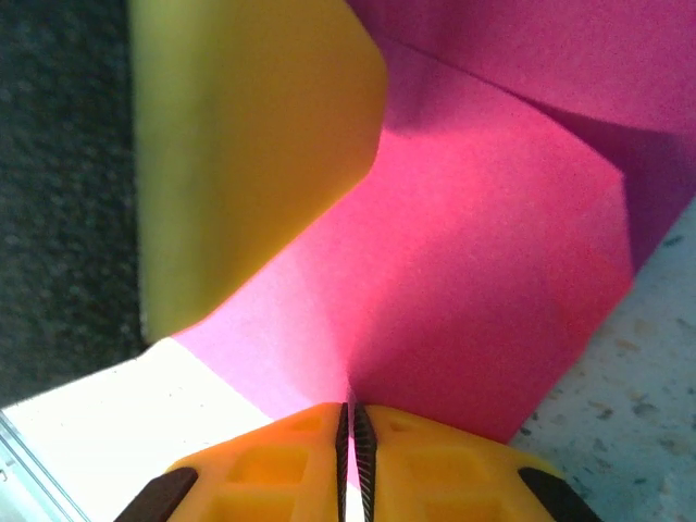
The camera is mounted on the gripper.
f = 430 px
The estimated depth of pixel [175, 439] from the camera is 148 mm.
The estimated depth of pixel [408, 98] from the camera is 63 mm.
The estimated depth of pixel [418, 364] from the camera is 79 mm.
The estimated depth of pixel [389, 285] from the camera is 76 mm.
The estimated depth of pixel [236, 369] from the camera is 112 mm.
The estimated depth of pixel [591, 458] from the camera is 67 mm.
